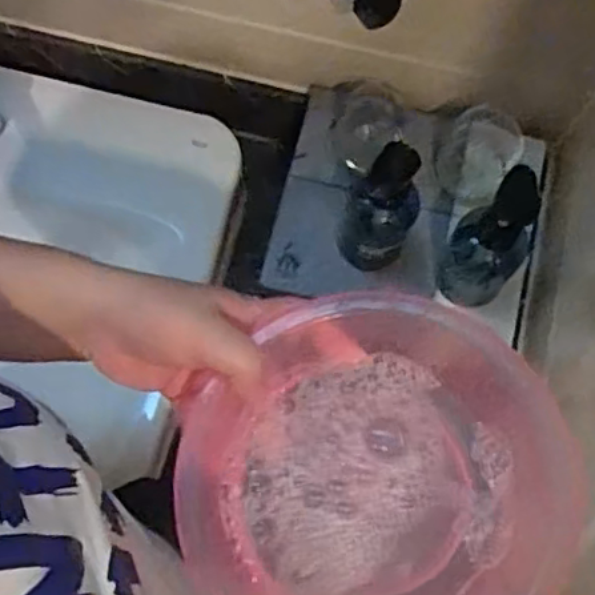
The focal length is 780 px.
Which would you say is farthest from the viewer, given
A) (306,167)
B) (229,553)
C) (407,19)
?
(306,167)

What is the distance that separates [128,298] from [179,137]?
477 mm

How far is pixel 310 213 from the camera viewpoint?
0.791 metres

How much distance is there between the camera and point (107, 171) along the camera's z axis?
33.40 inches

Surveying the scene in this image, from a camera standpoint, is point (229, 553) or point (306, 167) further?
point (306, 167)

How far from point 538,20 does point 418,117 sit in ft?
0.464

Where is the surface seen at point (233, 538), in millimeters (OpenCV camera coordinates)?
(-35, 131, 429)

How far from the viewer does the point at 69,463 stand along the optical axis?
13.06 inches

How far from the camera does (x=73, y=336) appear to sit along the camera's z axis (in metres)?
0.434

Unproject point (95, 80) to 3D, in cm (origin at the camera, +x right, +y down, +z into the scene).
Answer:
(-24.1, -25.8, 92.8)

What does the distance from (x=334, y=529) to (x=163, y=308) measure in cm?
15.4

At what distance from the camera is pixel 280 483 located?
443 mm

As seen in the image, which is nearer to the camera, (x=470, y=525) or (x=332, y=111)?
(x=470, y=525)

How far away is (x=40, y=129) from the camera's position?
0.860m

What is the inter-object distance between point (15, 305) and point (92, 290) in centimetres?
4.8

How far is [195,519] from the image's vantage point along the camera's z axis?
1.414 ft

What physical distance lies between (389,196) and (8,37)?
1.690 ft

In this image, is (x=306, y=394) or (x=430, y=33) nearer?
(x=306, y=394)

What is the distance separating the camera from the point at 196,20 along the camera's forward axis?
2.625ft

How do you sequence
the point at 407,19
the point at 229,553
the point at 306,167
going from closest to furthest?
the point at 229,553 → the point at 407,19 → the point at 306,167

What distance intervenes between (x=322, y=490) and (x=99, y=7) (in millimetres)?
600

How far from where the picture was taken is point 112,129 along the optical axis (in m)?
0.861

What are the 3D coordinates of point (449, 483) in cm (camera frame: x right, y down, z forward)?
(8.6, 10.5, 44.6)
